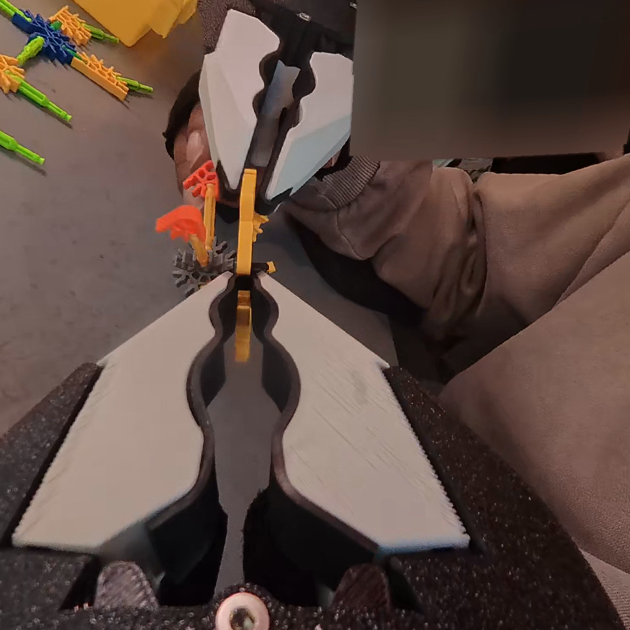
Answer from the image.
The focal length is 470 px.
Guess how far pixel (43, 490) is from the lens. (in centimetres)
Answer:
~6 centimetres
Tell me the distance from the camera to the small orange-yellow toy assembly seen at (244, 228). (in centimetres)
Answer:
~14 centimetres
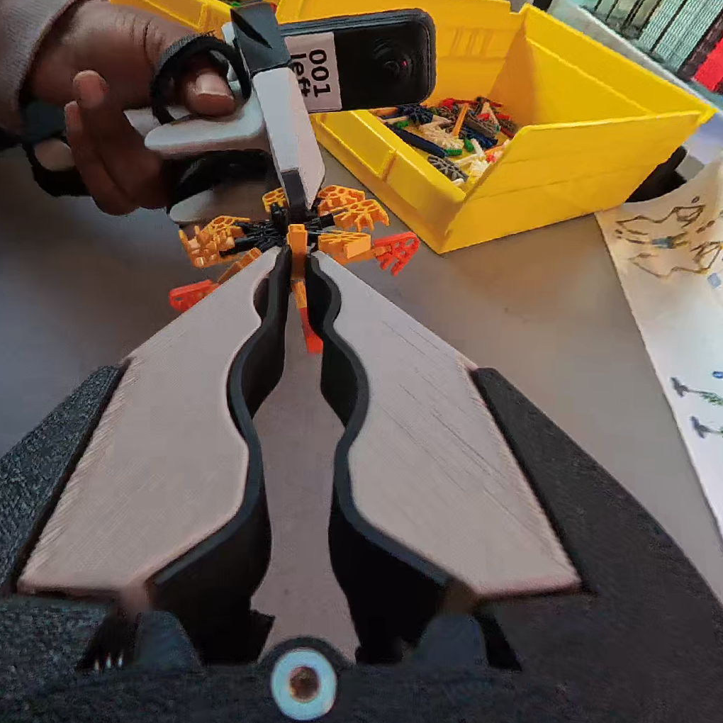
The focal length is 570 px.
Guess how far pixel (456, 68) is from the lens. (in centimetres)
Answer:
~55 centimetres
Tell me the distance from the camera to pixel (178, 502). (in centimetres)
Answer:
~7 centimetres
